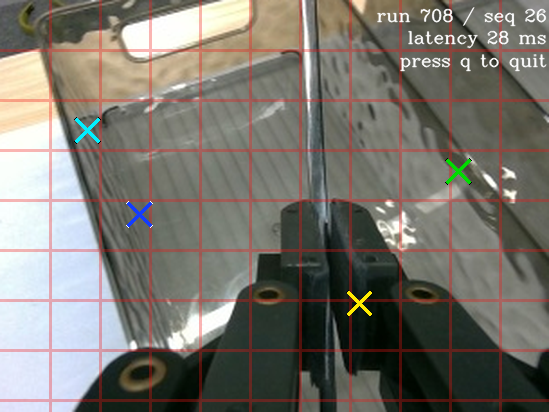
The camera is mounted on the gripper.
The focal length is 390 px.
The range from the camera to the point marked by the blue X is 23.3 cm.
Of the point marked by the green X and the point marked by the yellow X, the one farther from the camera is the point marked by the green X.
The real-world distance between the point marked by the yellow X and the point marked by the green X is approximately 12.2 cm.
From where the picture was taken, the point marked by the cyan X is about 20.7 cm away.
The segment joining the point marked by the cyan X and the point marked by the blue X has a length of 5.5 cm.
